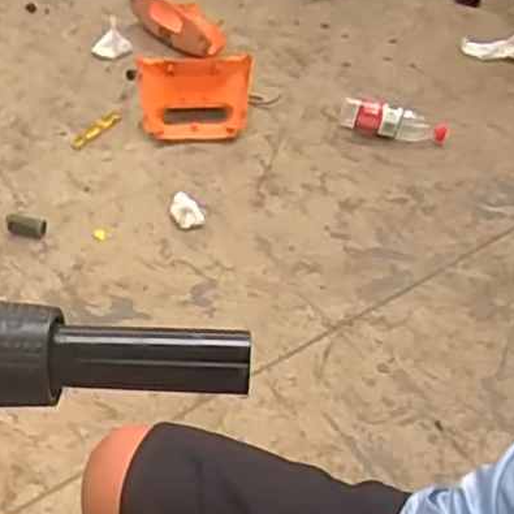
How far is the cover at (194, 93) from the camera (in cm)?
173.6
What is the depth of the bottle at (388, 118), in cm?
170.0
